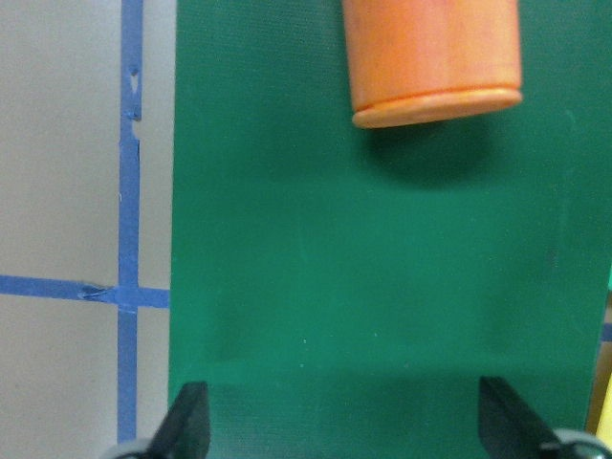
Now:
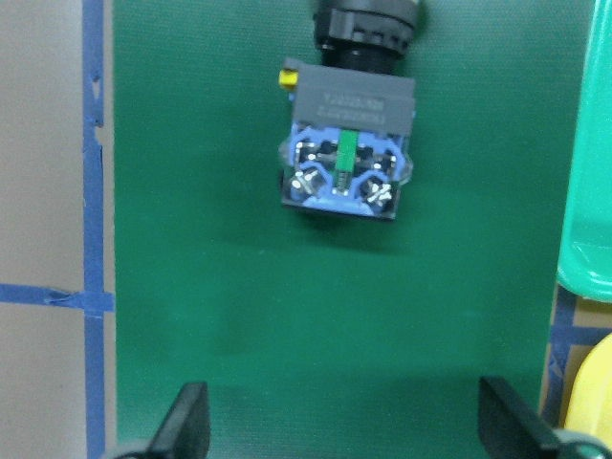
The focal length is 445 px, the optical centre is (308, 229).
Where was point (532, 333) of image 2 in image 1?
[582, 328]
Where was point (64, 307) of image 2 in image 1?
[98, 302]
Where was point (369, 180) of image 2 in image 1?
moved
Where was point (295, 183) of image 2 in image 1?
moved
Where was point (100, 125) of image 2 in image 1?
[138, 119]
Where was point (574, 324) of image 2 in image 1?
[605, 321]
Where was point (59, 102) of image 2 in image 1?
[96, 96]
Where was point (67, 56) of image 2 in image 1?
[105, 50]
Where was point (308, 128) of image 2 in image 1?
moved
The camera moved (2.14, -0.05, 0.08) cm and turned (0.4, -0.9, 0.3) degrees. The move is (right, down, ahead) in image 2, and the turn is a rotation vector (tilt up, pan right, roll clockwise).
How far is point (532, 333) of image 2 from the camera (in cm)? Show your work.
In image 1: (582, 328)
Lens distortion: small
With the camera's turn undone = (582, 328) rotated by (-0.4, 0.9, -0.3) degrees = (593, 331)
Shift in x = 593 - 532 = 61 px
Pixels from centre = 593 - 308 = 285 px
Depth = (focal length * move right - pixels from centre * move ahead) / shift = (445 * 2.14 - 285 * 0.08) / 61 = (952.3 - 22.8) / 61 = 929.5 / 61 = 15.2 cm
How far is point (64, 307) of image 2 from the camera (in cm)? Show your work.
In image 1: (98, 302)
Lens distortion: small
With the camera's turn undone = (98, 302) rotated by (-0.4, 0.9, -0.3) degrees = (107, 306)
Shift in x = 107 - 64 = 43 px
Pixels from centre = 107 - 308 = -201 px
Depth = (focal length * move right - pixels from centre * move ahead) / shift = (445 * 2.14 - (-201) * 0.08) / 43 = (952.3 - (-16.08)) / 43 = 968.38 / 43 = 22.5 cm
